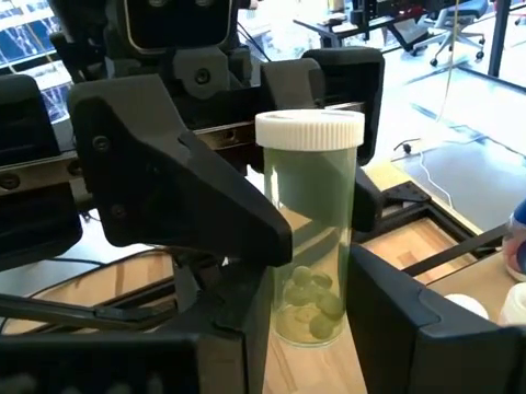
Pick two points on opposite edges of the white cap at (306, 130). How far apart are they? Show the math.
Physical size ≈ 2.7 cm
Endpoints: (255, 130), (363, 130)
Size in the image = 363 - 255 = 108 px
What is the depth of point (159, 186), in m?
0.108
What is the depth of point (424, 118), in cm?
258.9
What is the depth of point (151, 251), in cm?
67.6
